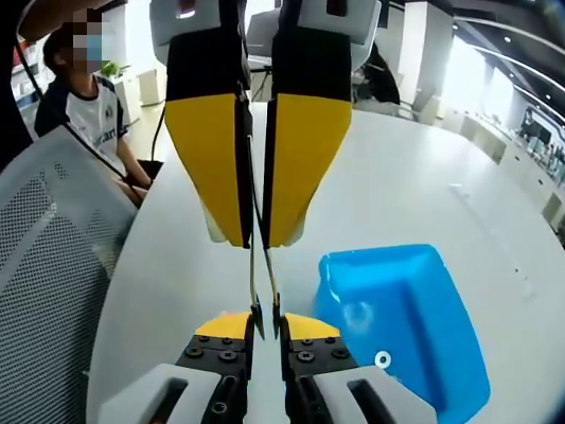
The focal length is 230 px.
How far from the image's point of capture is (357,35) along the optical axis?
0.05 meters

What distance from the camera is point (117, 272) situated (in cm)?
18.4

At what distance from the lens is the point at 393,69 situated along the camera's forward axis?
2.91 meters

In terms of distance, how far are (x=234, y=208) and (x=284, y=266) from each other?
0.16 m

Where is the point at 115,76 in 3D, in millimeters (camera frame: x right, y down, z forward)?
(-2458, -2047, 2183)

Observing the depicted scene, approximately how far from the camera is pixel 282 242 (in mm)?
70

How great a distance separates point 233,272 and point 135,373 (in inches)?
5.36

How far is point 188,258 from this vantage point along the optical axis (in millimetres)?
213

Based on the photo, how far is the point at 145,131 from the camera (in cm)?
224.2

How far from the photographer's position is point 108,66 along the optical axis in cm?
195.8

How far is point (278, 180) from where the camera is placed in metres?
0.06

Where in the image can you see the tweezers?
(251, 274)

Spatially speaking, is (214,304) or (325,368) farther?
(214,304)

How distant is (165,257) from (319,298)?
0.522 ft

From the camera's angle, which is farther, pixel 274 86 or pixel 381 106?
pixel 381 106

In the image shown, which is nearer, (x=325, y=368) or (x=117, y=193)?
(x=325, y=368)

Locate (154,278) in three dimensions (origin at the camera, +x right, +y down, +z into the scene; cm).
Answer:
(-12.6, 6.6, 18.9)

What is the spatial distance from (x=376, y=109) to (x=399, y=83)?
4.539 feet
